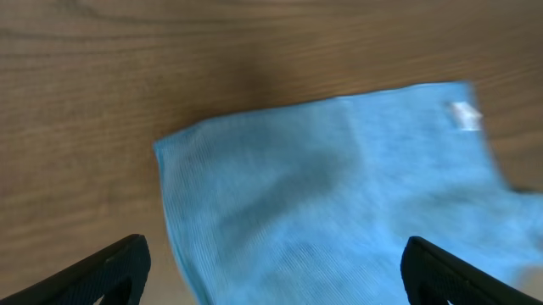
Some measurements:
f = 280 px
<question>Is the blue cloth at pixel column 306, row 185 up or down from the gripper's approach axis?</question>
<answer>Down.</answer>
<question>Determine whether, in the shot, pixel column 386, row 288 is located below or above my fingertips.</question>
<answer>Below.</answer>
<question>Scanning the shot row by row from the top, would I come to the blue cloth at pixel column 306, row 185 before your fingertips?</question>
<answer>Yes.</answer>
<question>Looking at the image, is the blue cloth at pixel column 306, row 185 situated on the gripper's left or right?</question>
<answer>Right.</answer>
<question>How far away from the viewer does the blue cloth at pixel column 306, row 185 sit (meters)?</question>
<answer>0.231 metres.</answer>
